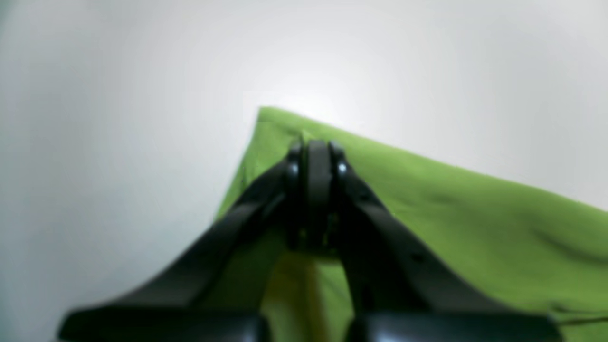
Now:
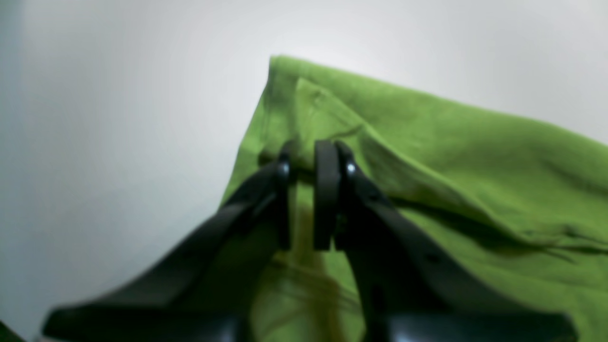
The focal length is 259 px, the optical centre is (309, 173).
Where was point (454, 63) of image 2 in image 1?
[455, 115]
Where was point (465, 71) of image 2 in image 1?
[466, 123]
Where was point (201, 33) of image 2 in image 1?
[187, 76]
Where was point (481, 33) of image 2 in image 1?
[483, 83]
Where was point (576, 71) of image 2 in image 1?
[580, 125]
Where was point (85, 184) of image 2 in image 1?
[45, 250]
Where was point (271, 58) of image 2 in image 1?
[260, 108]
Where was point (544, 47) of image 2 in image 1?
[547, 98]
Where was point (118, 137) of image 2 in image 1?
[86, 195]
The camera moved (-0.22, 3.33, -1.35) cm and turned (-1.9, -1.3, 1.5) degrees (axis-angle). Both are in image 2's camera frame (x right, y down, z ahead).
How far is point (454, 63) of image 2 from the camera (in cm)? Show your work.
In image 1: (455, 115)
Lens distortion: small
With the camera's turn undone = (455, 115) rotated by (1.9, 1.3, -1.5) degrees = (462, 101)
Disparity in y = 101 − 63 = 38 px
Pixels from centre = 101 − 173 = -72 px
Depth = (focal length × move down − pixels from centre × move ahead) / disparity = (259 × 3.33 − (-72) × (-1.35)) / 38 = (862.47 − 97.2) / 38 = 765.27 / 38 = 20.1 cm
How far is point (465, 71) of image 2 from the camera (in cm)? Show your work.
In image 1: (466, 123)
Lens distortion: small
With the camera's turn undone = (466, 123) rotated by (1.9, 1.3, -1.5) degrees = (474, 109)
Disparity in y = 109 − 71 = 38 px
Pixels from centre = 109 − 173 = -64 px
Depth = (focal length × move down − pixels from centre × move ahead) / disparity = (259 × 3.33 − (-64) × (-1.35)) / 38 = (862.47 − 86.4) / 38 = 776.07 / 38 = 20.4 cm
